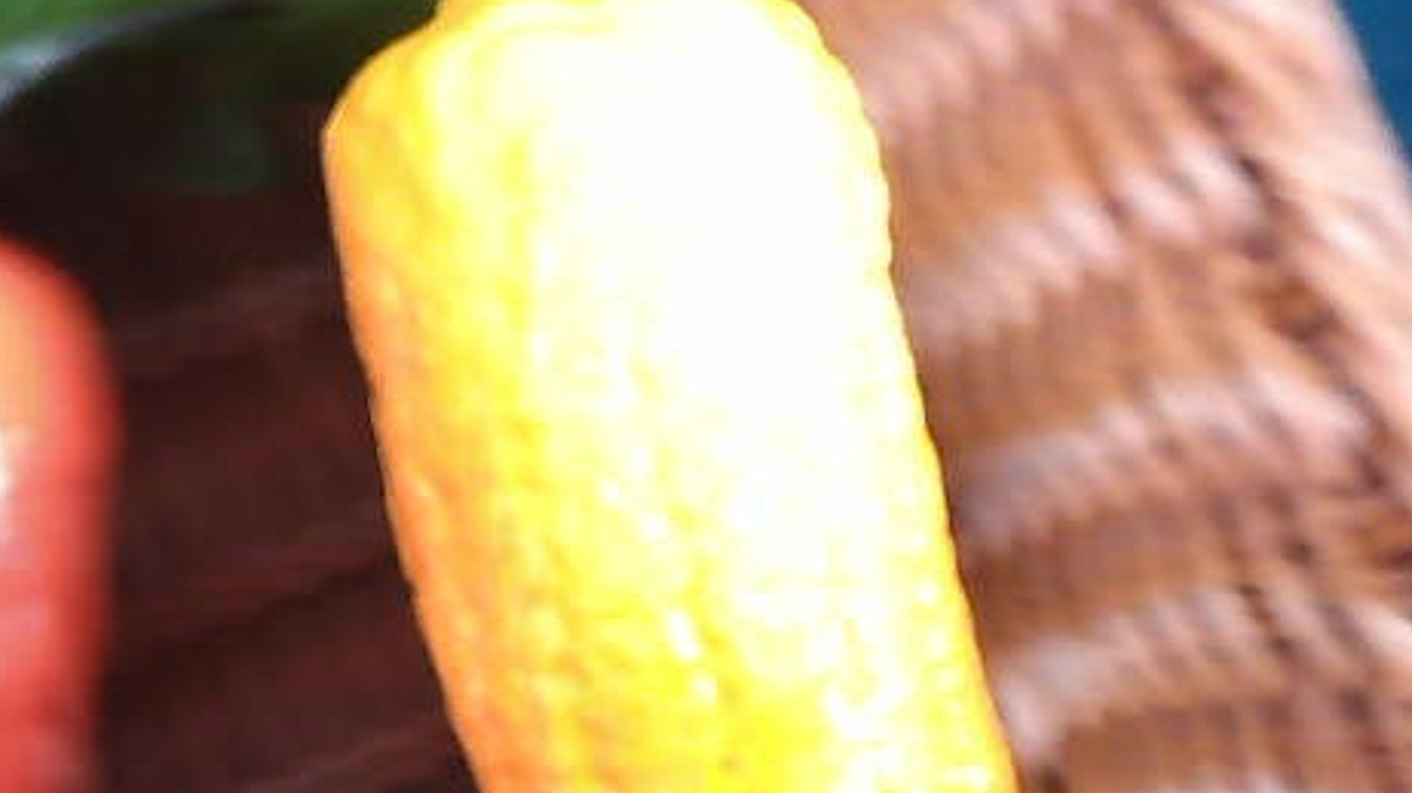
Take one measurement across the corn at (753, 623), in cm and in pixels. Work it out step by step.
Actual size ≈ 3.9 cm
Edges: (446, 691), (957, 578)
Size in pixels = √((957 − 446)² + (691 − 578)²) = 523 px
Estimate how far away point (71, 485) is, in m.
0.11
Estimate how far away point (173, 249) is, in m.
0.14
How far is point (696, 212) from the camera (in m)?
0.09
